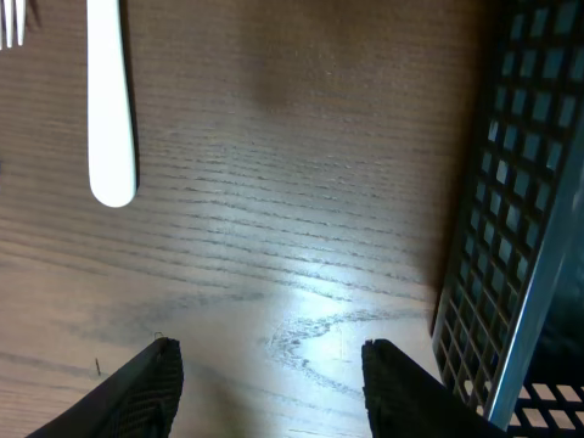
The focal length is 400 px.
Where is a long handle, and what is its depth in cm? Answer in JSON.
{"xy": [111, 138], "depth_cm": 18.1}
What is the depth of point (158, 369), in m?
0.080
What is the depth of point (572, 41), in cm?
10.2
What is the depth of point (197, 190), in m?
0.194
